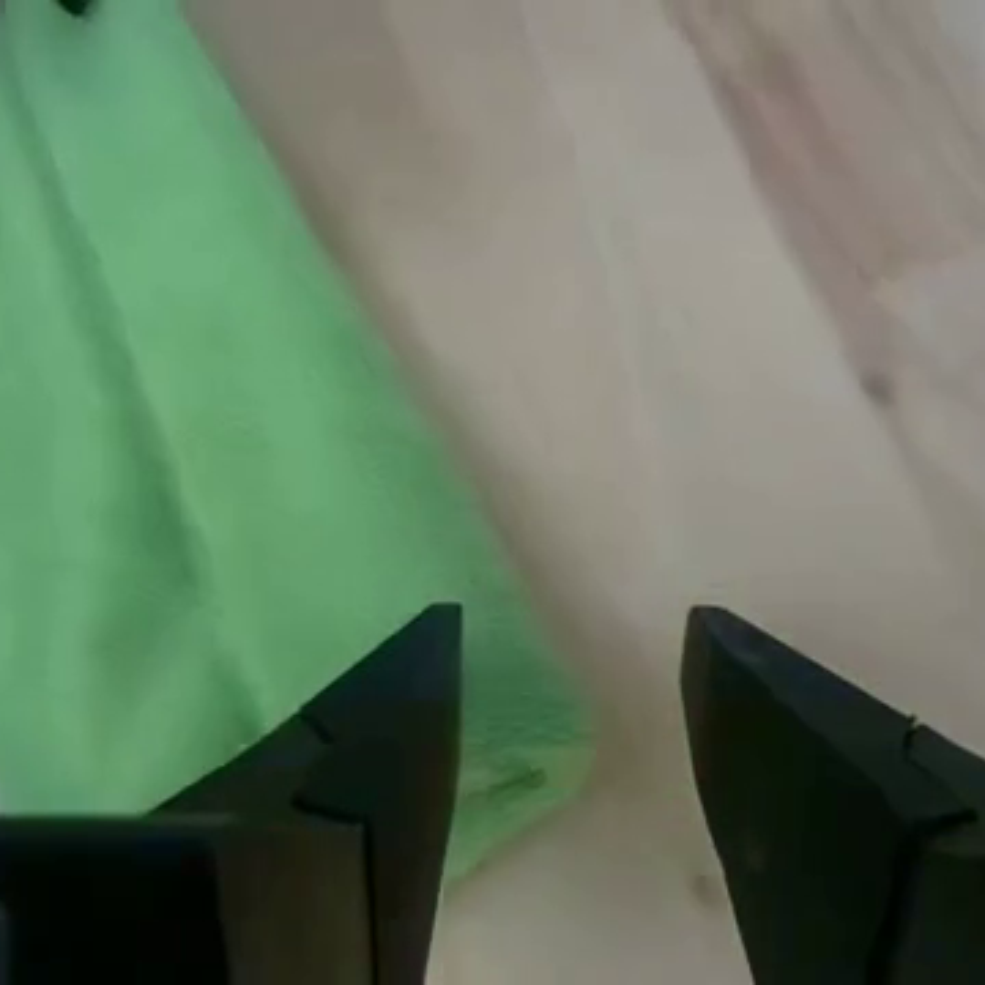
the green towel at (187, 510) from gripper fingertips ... 3 inches.
